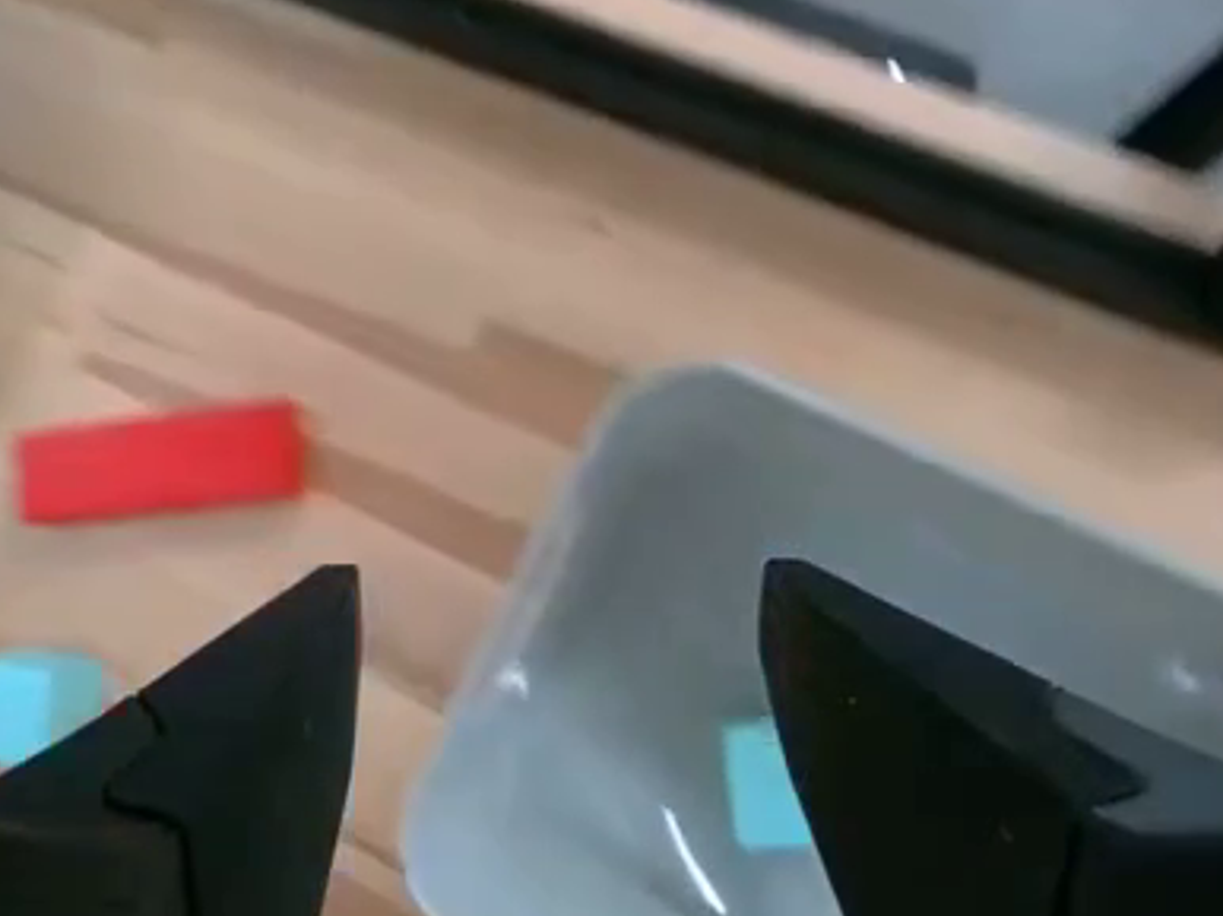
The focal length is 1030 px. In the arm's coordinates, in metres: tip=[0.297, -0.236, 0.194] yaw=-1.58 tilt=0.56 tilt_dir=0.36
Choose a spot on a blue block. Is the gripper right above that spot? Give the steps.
Blue block: pixel (768, 822)
Where the gripper would land: (664, 596)
Error right in the picture ≈ 0.026 m
Error up in the picture ≈ -0.057 m
Picture right, in the arm's axes = (cos(yaw), sin(yaw)) = (cos(-1.58), sin(-1.58)) = (-0.009, -1.000)
Picture up, in the arm's axes = (-sin(yaw), cos(yaw)) = (1.000, -0.009)
Move = error right × picture right + error up × picture up = 0.026 × (-0.009, -1.000) + (-0.057) × (1.000, -0.009) = (-0.057, -0.025) m
Goal = tip + move = (0.297, -0.236) + (-0.057, -0.025) = (0.240, -0.261) m
Length of the move = √((-0.057)² + (-0.025)²) = 0.062 m
Lined up (within 0.02 m)? 0.062 ≥ 0.02, so no
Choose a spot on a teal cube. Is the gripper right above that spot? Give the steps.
Teal cube: pixel (30, 692)
Where the gripper would land: (664, 596)
Error right in the picture ≈ -0.183 m
Error up in the picture ≈ -0.029 m
Picture right, in the arm's axes = (cos(yaw), sin(yaw)) = (cos(-1.58), sin(-1.58)) = (-0.009, -1.000)
Picture up, in the arm's axes = (-sin(yaw), cos(yaw)) = (1.000, -0.009)
Move = error right × picture right + error up × picture up = -0.183 × (-0.009, -1.000) + (-0.029) × (1.000, -0.009) = (-0.027, 0.183) m
Goal = tip + move = (0.297, -0.236) + (-0.027, 0.183) = (0.270, -0.053) m
Length of the move = √((-0.027)² + 0.183²) = 0.185 m
Lined up (within 0.02 m)? 0.185 ≥ 0.02, so no
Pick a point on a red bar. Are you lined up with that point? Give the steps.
Red bar: pixel (198, 458)
Where the gripper would land: (664, 596)
Error right in the picture ≈ -0.139 m
Error up in the picture ≈ 0.042 m
Picture right, in the arm's axes = (cos(yaw), sin(yaw)) = (cos(-1.58), sin(-1.58)) = (-0.009, -1.000)
Picture up, in the arm's axes = (-sin(yaw), cos(yaw)) = (1.000, -0.009)
Move = error right × picture right + error up × picture up = -0.139 × (-0.009, -1.000) + 0.042 × (1.000, -0.009) = (0.043, 0.139) m
Goal = tip + move = (0.297, -0.236) + (0.043, 0.139) = (0.340, -0.097) m
Length of the move = √(0.043² + 0.139²) = 0.145 m
Lined up (within 0.02 m)? 0.145 ≥ 0.02, so no
